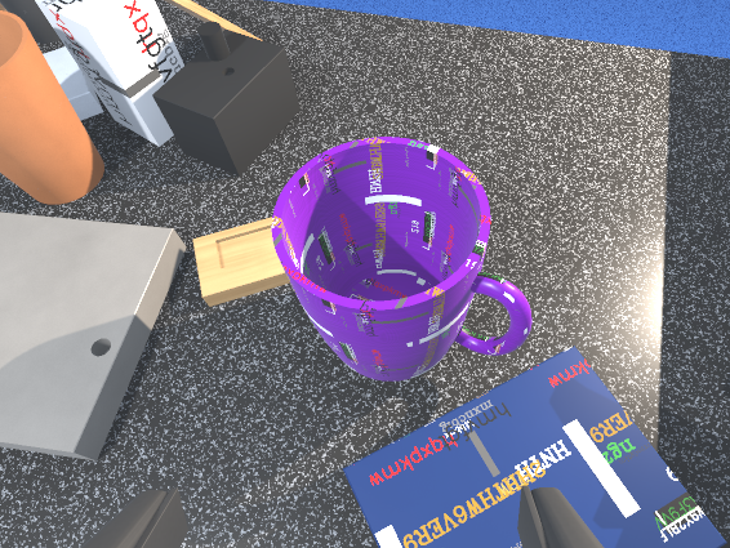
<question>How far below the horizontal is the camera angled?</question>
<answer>56 degrees</answer>
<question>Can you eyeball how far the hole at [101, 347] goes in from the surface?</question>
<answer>1.2 centimetres</answer>
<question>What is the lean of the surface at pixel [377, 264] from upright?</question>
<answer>10 degrees</answer>
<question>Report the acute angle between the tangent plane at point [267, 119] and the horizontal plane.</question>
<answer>90 degrees</answer>
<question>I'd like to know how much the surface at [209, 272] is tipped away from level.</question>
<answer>0 degrees</answer>
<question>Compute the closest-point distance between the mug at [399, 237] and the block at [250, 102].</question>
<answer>12.5 centimetres</answer>
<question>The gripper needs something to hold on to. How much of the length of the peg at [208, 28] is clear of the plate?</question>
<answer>1.9 centimetres</answer>
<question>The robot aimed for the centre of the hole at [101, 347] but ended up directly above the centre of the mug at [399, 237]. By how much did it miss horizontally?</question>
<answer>17.0 centimetres</answer>
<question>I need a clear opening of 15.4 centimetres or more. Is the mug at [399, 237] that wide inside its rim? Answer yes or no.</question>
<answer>no</answer>
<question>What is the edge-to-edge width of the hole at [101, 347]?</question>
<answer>1.1 centimetres</answer>
